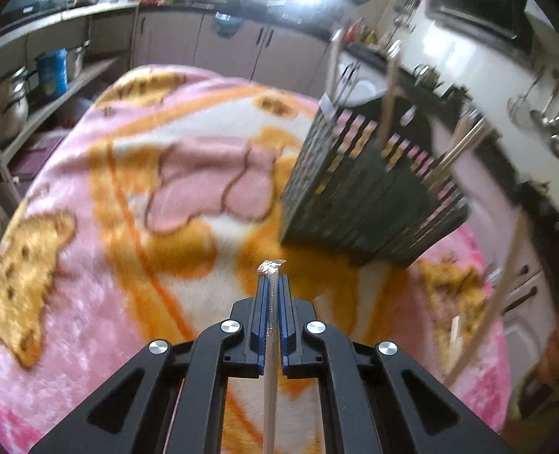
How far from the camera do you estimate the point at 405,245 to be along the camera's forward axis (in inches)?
8.95

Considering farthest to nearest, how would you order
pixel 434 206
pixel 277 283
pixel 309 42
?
pixel 309 42 → pixel 434 206 → pixel 277 283

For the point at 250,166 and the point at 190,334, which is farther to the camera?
the point at 250,166

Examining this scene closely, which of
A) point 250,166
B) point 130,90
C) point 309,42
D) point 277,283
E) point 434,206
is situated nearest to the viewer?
point 277,283

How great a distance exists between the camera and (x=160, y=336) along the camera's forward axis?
5.34 inches

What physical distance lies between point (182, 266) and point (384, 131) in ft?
0.692

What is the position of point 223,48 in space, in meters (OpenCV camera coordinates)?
(-0.337, -1.117, 1.089)

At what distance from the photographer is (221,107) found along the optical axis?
0.343 metres

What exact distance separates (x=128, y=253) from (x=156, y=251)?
2.6cm

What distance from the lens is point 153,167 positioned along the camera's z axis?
221 millimetres

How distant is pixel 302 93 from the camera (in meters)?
1.454

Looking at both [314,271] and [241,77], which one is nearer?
[314,271]

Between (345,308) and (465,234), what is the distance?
414mm

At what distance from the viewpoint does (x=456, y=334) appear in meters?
0.218

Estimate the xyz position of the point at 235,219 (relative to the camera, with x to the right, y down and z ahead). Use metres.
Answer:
(-0.042, -0.008, 0.217)

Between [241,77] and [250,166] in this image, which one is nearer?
[250,166]

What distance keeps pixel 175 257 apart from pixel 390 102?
22.8cm

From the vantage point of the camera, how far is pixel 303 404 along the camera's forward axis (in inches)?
5.36

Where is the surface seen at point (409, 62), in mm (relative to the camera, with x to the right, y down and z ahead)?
(942, -1172, 1136)

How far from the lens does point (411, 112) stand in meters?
0.177

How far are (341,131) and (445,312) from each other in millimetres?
272

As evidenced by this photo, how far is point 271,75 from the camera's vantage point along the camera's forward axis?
130.8cm

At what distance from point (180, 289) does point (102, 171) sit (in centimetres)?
16.4
